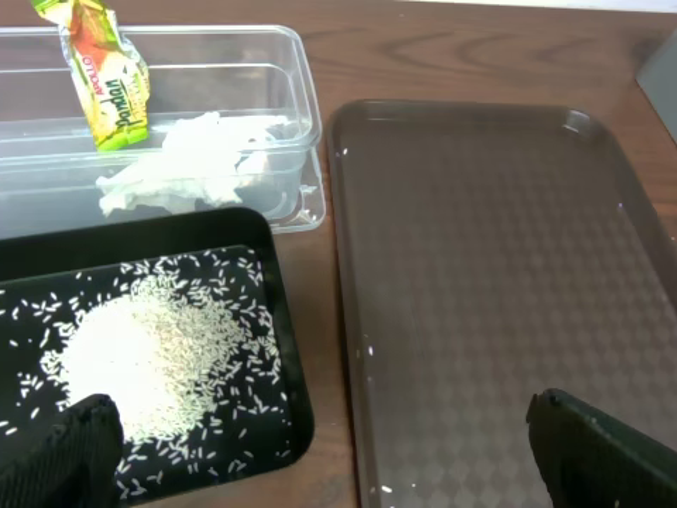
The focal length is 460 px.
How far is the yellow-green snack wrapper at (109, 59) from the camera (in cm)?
35.7
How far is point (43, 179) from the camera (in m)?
0.293
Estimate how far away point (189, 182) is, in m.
0.324
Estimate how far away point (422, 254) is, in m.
0.390
